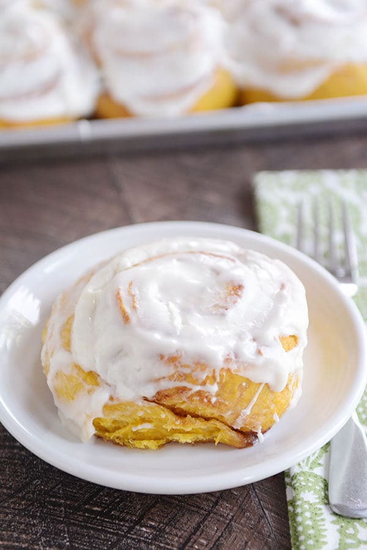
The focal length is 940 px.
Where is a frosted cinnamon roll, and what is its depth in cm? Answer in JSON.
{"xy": [177, 345], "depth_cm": 34.5}
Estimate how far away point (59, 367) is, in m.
0.361
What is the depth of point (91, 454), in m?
0.347
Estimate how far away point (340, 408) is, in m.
0.353
